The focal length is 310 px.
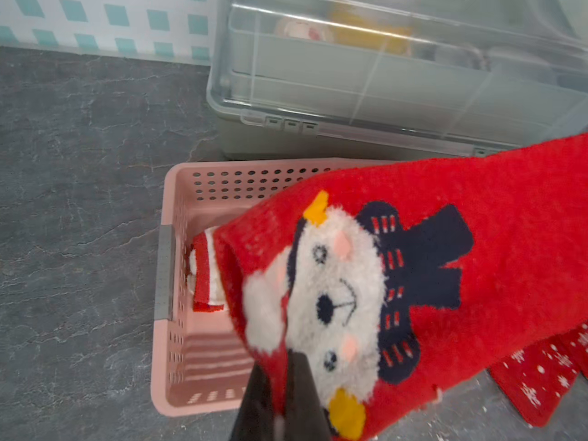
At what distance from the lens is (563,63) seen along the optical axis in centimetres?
29.0

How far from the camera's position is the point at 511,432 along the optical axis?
35.6 cm

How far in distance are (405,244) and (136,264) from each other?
31.3 cm

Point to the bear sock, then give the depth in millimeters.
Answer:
(501, 247), 157 millimeters

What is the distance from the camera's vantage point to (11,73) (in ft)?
1.343

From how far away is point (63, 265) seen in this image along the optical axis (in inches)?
12.86

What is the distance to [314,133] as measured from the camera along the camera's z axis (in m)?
0.322

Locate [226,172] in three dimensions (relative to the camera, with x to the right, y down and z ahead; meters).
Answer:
(-0.074, -0.050, 0.328)

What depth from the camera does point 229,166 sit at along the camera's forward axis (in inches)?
12.57

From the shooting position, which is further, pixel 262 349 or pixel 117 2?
pixel 117 2

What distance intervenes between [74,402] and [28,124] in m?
0.330

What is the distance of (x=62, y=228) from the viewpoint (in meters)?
0.341

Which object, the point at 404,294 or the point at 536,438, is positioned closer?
the point at 404,294

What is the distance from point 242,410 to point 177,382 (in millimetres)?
236

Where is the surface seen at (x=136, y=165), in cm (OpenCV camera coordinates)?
(-20.8, -6.9, 39.1)

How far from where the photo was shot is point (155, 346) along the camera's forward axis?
24.2 cm

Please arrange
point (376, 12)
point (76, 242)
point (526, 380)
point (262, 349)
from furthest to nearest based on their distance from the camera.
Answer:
point (526, 380) > point (76, 242) > point (376, 12) > point (262, 349)

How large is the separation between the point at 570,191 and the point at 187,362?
0.328m
